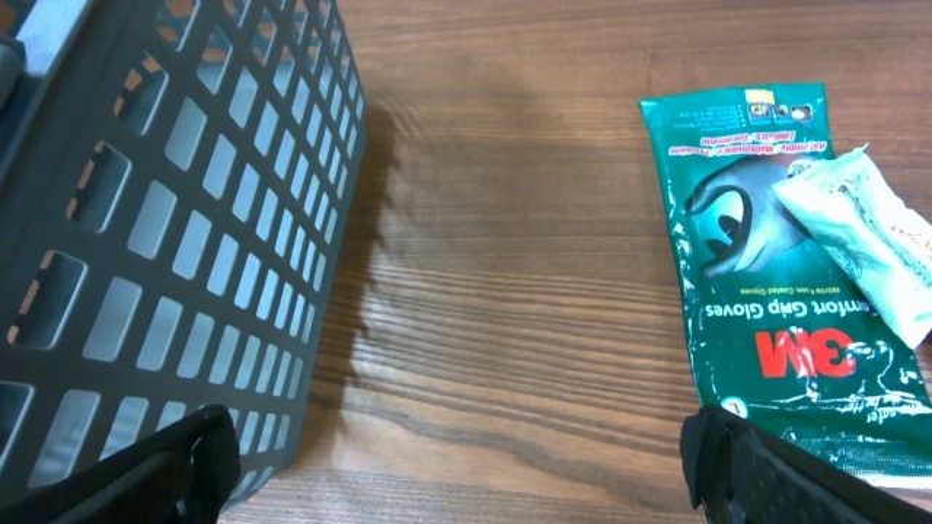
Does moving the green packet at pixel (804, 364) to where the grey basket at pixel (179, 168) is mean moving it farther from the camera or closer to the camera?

closer

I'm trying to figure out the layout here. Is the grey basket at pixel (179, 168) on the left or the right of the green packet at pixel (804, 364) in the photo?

left

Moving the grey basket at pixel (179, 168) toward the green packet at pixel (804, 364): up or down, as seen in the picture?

down

